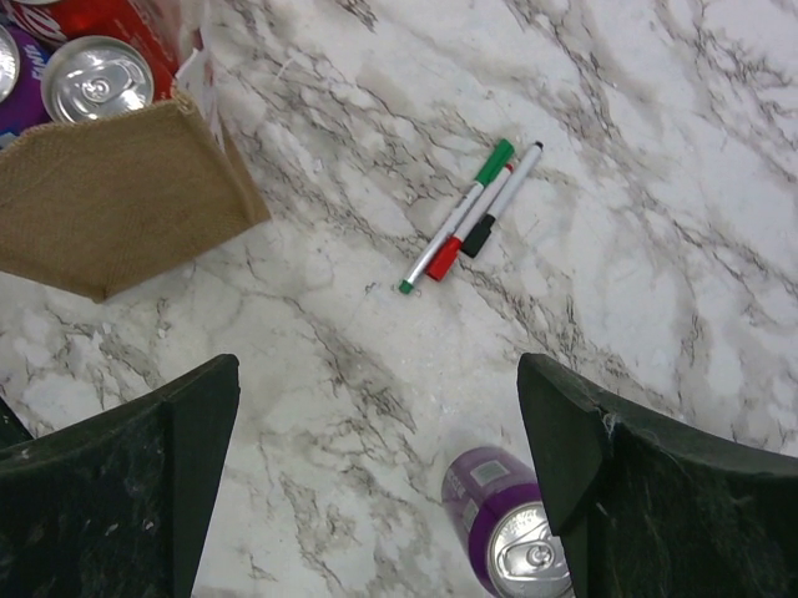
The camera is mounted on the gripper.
- How big is the gap between the gripper tips and the red can at (56,21) in cm?
= 25.8
- Is the target, the purple can at (489,492), left or right of where the fingers are?
= right
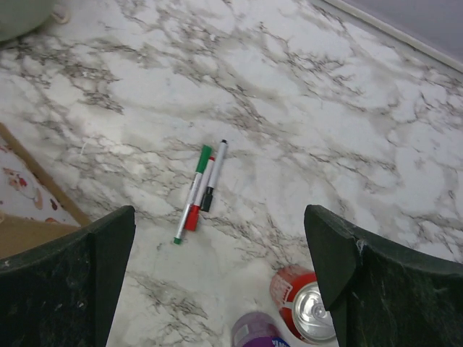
- How big is the gap between the gripper tips and the purple can at (255,330) in cm?
= 19.9
- Is the target, the red can at (294,292), left or right of where the fingers are?
= right
